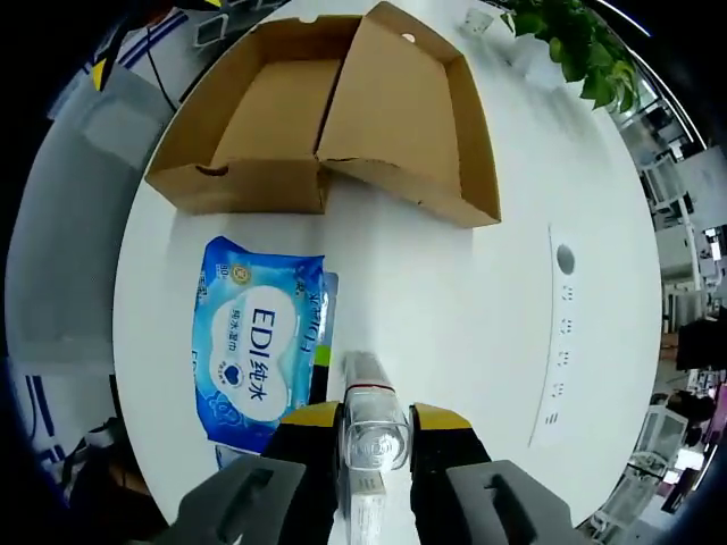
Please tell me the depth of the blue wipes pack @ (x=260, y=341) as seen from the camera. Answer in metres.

About 0.166 metres

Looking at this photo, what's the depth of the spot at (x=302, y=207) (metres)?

About 0.193 metres

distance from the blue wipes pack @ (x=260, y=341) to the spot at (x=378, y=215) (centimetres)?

About 15.2 centimetres

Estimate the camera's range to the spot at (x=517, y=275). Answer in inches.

About 9.2 inches

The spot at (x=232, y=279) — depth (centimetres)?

About 17.0 centimetres

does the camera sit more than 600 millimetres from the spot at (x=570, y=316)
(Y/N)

N

